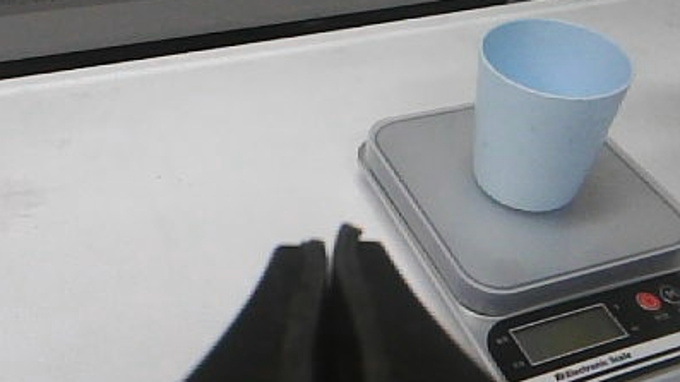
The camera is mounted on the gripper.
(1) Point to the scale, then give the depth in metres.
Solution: 429,170, 0.472 m
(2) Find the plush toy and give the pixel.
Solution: No plush toy visible.
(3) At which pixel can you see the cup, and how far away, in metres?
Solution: 548,113, 0.397 m
